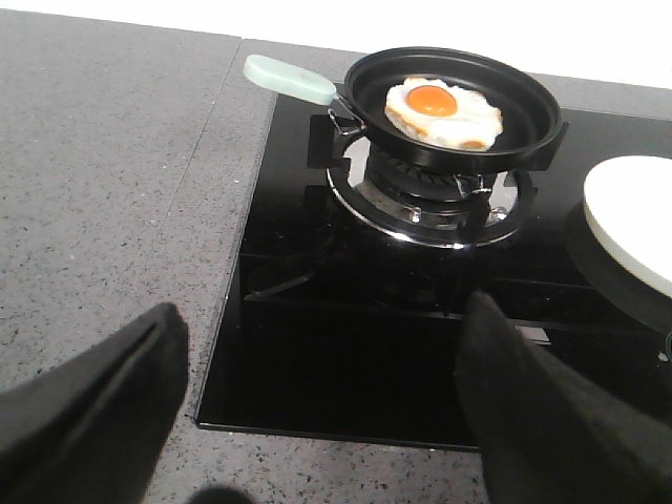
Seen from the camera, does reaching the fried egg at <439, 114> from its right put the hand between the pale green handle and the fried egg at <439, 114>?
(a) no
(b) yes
(a)

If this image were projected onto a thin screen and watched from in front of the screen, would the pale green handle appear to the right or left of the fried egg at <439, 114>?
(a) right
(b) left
(b)

